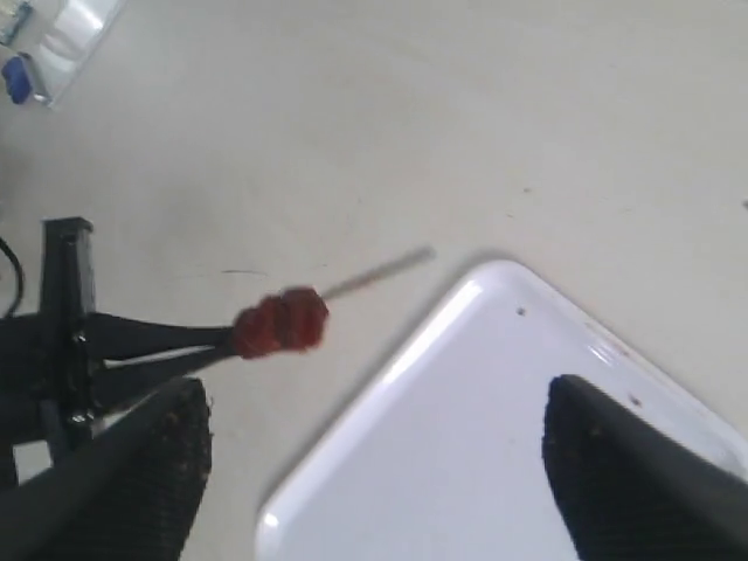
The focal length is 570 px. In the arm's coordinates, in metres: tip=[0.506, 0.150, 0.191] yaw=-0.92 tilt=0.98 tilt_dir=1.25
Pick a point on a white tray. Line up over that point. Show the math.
White tray: at (427, 472)
Going straight down, the gripper lands at: (654, 470)
Offset right in the picture ≈ -0.124 m
Offset up in the picture ≈ 0.000 m
Picture right, in the arm's axes = (cos(yaw), sin(yaw)) = (cos(-0.92), sin(-0.92)) = (0.606, -0.796)
Picture up, in the arm's axes = (-sin(yaw), cos(yaw)) = (0.796, 0.606)
Move = offset right · picture right + offset up · picture up = -0.124 · (0.606, -0.796) + 0.000 · (0.796, 0.606) = (-0.075, 0.099) m
New position = tip + move = (0.506, 0.150) + (-0.075, 0.099) = (0.431, 0.249) m
Length of the move = √((-0.075)² + 0.099²) = 0.124 m
Already lined up (within 0.02 m)? 0.124 ≥ 0.02, so no
